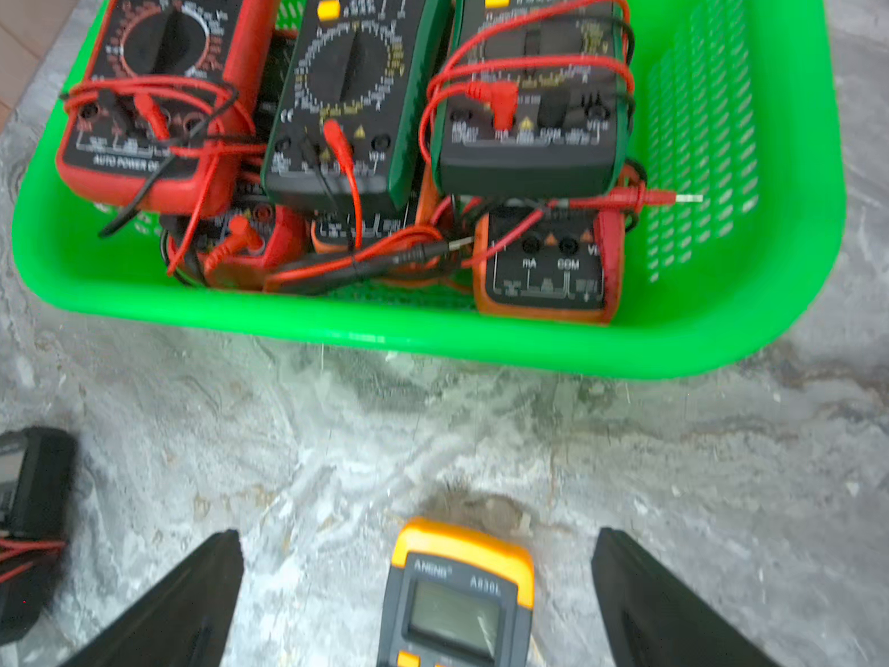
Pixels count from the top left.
<question>What depth would a depth sensor at the camera report for the multimeter located at [459, 585]?</question>
<answer>roughly 18.0 cm</answer>
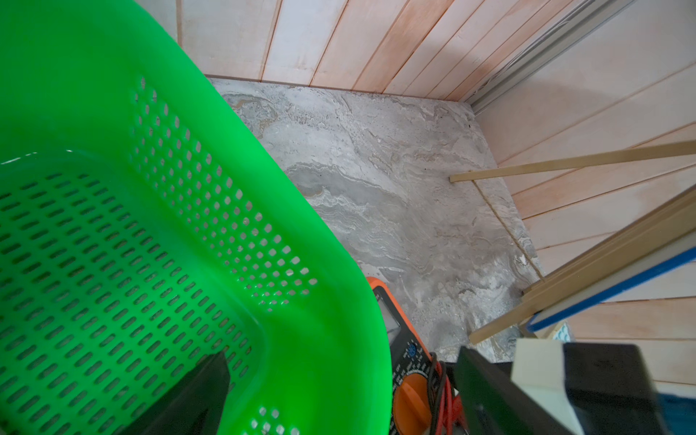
<question>What depth would a depth sensor at the camera report for the basket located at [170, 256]?</question>
<answer>roughly 16.5 cm</answer>
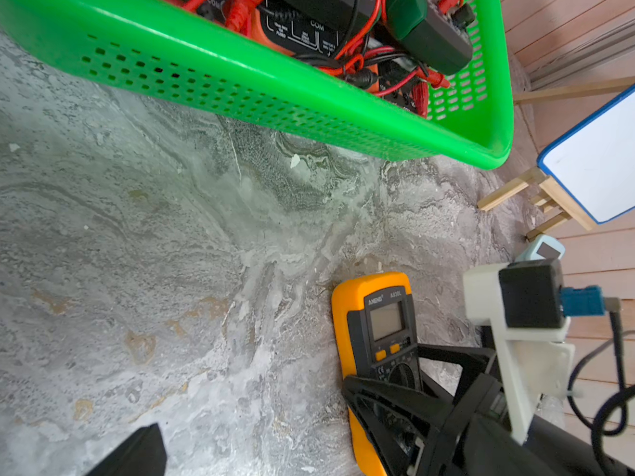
<question>What depth would a depth sensor at the camera report for the yellow multimeter?</question>
<answer>roughly 23.9 cm</answer>
